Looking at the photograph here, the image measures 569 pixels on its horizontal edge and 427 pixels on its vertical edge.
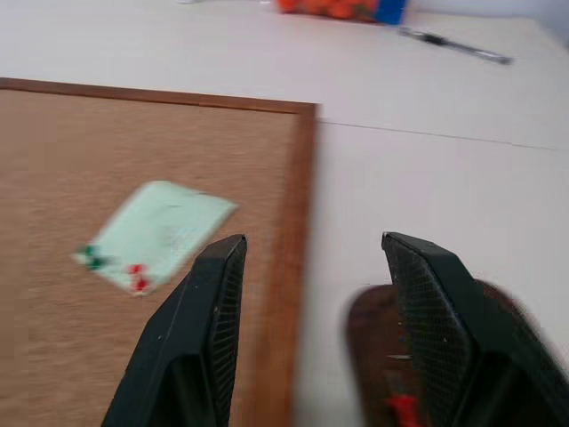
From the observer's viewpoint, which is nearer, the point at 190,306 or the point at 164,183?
the point at 190,306

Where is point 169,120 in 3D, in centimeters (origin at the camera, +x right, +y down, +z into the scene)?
(-8.8, -7.3, 27.6)

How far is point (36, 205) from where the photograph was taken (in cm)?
20.2

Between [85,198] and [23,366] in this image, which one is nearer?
[23,366]

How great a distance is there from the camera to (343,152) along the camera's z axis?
0.270 metres

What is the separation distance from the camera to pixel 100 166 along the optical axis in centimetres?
23.1

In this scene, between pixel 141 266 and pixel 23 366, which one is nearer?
pixel 23 366

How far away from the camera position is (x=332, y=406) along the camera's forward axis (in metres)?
0.138

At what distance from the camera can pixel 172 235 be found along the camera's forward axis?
0.189 meters

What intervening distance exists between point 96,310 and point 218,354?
0.117 meters

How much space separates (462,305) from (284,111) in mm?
248

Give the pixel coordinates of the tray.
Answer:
[372, 334]

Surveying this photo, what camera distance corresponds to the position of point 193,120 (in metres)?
0.278

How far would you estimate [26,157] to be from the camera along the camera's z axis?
0.235m

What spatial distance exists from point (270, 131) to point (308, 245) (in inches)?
4.31

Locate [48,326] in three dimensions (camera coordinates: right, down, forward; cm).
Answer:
(-10.1, 4.9, 15.0)

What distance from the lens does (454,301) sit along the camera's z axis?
0.065 metres

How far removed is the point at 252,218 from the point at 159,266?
57 millimetres
